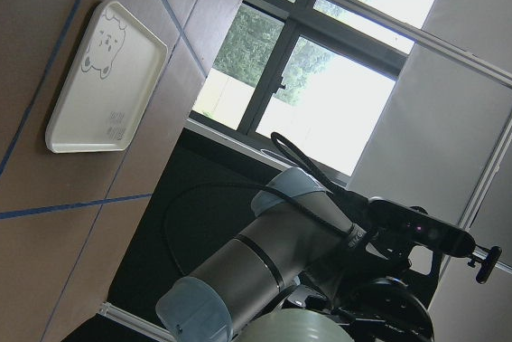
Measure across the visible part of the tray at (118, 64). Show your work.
Actual size: about 22.2 cm
Edge pixels: (82, 151), (137, 20)
Size in pixels = sqrt((137 - 82)^2 + (151 - 20)^2) = 142 px
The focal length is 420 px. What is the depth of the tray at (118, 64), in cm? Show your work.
Depth = focal length * actual size / size in pixels = 420 * 22.2 / 142 = 65.7 cm
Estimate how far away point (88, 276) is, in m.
1.05
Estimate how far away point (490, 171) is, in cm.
124.2
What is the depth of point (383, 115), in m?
2.44
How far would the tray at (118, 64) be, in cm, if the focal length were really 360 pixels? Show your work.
Depth = focal length * actual size / size in pixels = 360 * 22.2 / 142 = 56.3 cm
